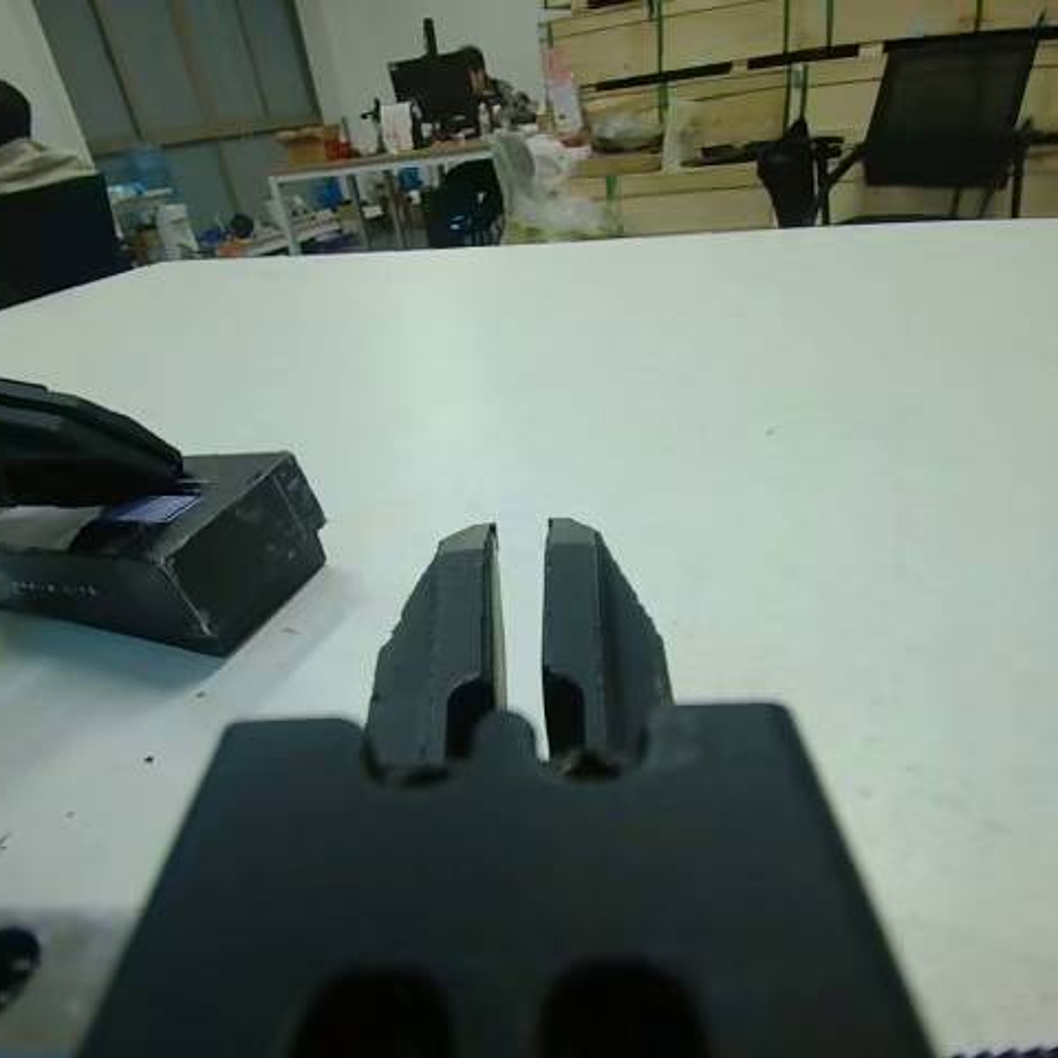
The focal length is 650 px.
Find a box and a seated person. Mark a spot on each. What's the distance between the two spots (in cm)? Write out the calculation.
Box: pixel (159, 554), depth ≈ 16.6 cm
Seated person: pixel (5, 166), depth ≈ 179.6 cm
Difference in the image plane ≈ 176.3 cm
Depth difference = 179.6 − 16.6 = 163.0 cm
Distance = √(difference in the image plane² + depth difference²) = √(176.3² + 163.0²) = 240.1 cm
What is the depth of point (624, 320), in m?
0.398
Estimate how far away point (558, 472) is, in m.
0.248
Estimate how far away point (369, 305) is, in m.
0.524
